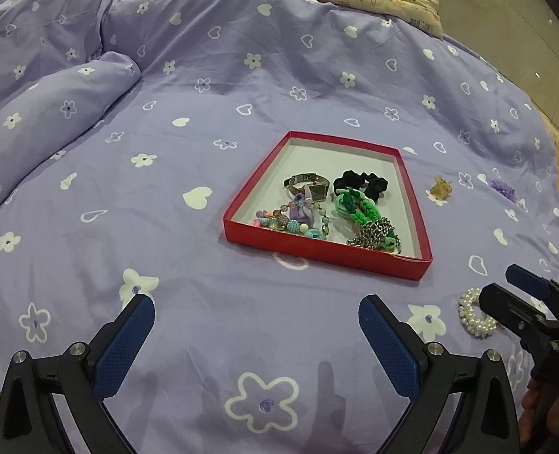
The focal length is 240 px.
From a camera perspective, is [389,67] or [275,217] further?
[389,67]

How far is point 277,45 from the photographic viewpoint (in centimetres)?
48.2

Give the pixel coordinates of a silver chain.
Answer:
[374, 233]

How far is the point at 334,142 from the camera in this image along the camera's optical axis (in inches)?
17.16

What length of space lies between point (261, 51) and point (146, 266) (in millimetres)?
558

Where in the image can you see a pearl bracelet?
(473, 315)

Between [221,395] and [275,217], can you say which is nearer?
[221,395]

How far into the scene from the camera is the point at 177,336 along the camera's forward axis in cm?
15.3

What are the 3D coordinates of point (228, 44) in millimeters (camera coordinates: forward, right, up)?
(477, -114, 458)

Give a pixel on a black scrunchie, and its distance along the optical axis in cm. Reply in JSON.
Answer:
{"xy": [363, 182], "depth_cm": 34.2}

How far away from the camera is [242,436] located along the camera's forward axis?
103mm

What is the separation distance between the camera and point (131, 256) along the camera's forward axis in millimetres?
204

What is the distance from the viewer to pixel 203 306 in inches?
6.98

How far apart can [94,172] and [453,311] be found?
0.510 meters

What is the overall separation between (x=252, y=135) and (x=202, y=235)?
0.876 ft

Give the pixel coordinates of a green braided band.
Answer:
(359, 212)

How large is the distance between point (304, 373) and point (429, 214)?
0.294 m

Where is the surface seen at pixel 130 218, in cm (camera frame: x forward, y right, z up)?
(24.5, -17.1, 1.1)

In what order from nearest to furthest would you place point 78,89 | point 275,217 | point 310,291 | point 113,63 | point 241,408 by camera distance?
point 241,408 → point 310,291 → point 275,217 → point 78,89 → point 113,63

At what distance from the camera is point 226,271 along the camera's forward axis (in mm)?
212

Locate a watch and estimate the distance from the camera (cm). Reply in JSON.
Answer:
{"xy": [321, 193], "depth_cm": 31.2}

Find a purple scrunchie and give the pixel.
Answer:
(503, 187)

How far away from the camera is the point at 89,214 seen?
23.9 cm
